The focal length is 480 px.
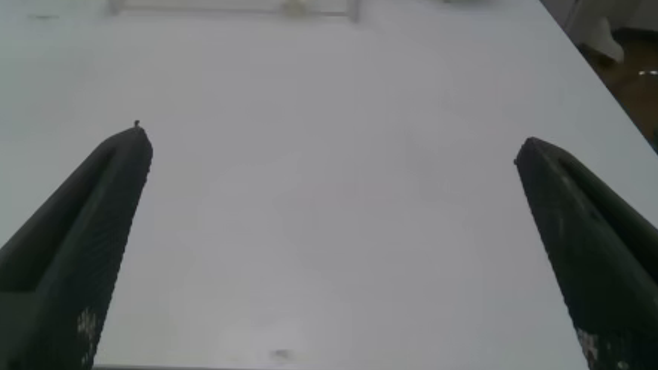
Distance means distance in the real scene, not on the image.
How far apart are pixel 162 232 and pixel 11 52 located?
0.819 feet

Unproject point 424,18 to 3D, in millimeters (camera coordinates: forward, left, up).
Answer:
(474, -92, 163)

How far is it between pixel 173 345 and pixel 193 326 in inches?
0.52

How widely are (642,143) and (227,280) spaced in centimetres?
31.2

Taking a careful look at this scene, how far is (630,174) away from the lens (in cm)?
33.9

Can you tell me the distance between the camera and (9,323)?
0.065 m

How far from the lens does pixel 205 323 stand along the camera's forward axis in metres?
0.237

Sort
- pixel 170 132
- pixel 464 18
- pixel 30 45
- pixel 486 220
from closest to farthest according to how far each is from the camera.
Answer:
pixel 486 220, pixel 170 132, pixel 30 45, pixel 464 18

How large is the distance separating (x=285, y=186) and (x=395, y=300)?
0.099 m

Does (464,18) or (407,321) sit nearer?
(407,321)

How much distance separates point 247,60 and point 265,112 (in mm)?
72

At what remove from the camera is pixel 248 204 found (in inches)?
11.53

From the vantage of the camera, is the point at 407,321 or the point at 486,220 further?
the point at 486,220

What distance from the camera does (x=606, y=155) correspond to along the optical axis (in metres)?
0.351

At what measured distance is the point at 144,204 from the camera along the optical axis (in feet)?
0.935

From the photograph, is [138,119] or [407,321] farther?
[138,119]

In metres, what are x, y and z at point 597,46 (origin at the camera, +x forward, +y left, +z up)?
(1.743, -0.941, 0.487)

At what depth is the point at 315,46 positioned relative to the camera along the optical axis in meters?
0.423

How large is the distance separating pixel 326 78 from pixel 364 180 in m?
0.116

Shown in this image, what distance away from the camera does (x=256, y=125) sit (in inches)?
13.54

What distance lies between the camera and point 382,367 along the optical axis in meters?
0.230

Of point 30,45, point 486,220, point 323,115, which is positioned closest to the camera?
point 486,220

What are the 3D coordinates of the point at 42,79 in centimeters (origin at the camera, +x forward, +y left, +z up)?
(36.2, 22.7, 8.3)
